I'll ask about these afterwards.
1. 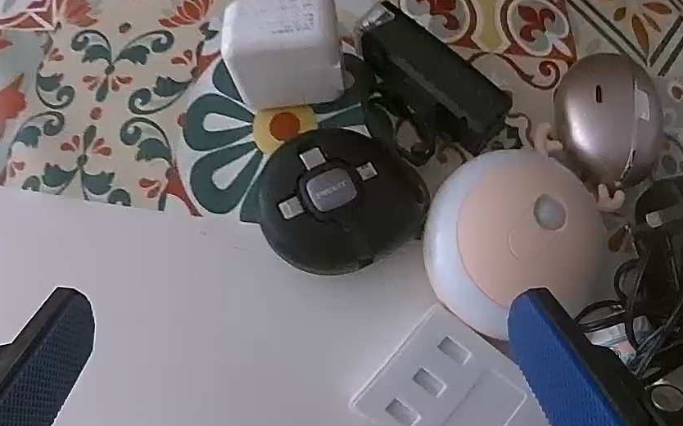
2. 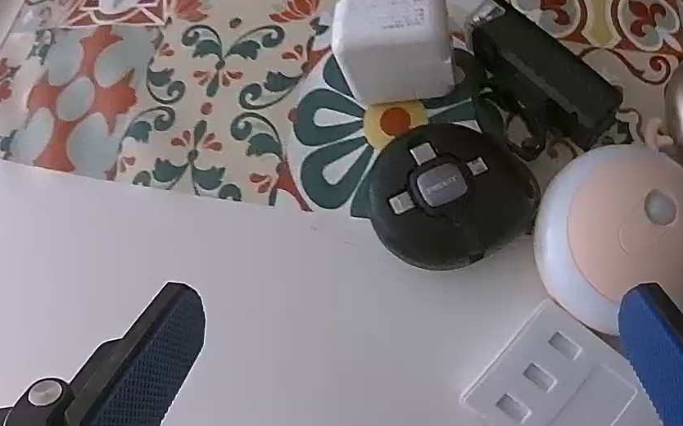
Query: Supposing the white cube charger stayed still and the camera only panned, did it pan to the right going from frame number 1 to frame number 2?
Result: no
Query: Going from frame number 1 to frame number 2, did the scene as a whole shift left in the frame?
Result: no
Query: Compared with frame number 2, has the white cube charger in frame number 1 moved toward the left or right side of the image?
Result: left
